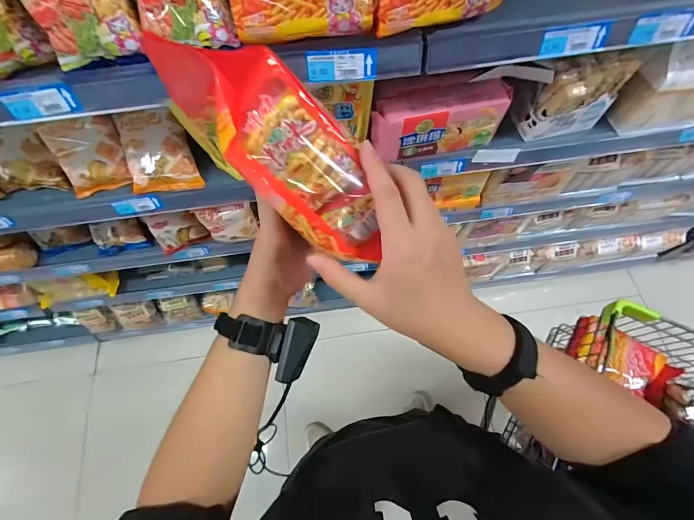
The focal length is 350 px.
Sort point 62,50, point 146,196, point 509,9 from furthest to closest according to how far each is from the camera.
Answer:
1. point 146,196
2. point 509,9
3. point 62,50

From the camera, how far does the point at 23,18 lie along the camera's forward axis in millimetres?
441

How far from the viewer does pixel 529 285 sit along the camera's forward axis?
1757mm

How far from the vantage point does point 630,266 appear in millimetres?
1594

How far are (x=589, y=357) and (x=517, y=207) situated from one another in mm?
467

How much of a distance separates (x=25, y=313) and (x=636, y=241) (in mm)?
2317

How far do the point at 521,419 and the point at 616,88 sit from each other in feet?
2.268

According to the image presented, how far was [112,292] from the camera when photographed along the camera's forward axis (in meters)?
1.156

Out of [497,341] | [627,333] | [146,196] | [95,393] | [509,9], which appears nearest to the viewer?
[497,341]

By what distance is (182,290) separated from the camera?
48.13 inches

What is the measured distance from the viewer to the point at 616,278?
1637mm

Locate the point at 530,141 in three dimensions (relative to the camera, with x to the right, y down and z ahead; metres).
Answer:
(0.404, -0.261, 0.764)

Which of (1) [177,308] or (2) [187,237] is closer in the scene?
(2) [187,237]

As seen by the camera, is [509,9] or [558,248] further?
[558,248]

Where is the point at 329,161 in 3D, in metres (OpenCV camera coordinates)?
(-0.013, -0.074, 0.259)

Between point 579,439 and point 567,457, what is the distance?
24mm

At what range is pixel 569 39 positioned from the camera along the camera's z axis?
20.48 inches

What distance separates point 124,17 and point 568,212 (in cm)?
127.9

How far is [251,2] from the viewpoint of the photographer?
427mm

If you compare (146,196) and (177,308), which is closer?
(146,196)

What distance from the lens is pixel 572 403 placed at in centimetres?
31.3

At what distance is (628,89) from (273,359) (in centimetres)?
91.6

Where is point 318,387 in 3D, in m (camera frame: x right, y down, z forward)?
(-0.117, 0.530, 1.440)
